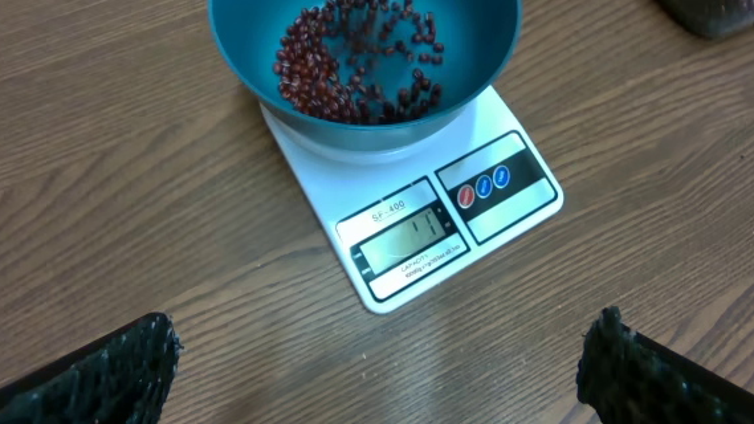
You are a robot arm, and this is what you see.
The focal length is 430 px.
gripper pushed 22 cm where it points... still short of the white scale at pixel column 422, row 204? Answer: nope
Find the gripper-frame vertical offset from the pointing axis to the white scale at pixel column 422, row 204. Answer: down by 5.9 cm
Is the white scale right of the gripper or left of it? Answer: right
